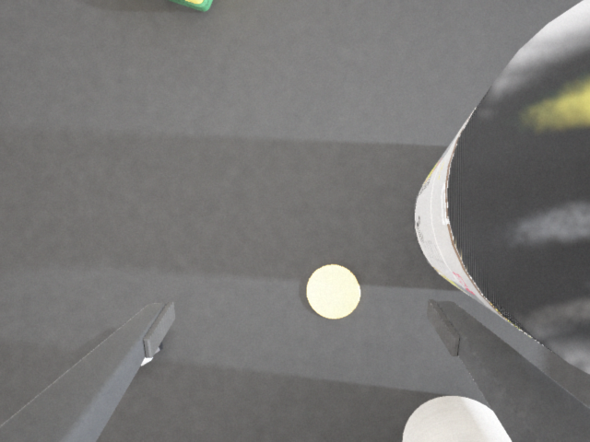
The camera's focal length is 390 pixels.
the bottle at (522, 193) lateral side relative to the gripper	right
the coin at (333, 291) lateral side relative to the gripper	right
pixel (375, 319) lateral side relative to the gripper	right
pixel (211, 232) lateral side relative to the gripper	left
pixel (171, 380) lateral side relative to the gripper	left
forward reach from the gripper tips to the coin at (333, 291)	7.4 cm
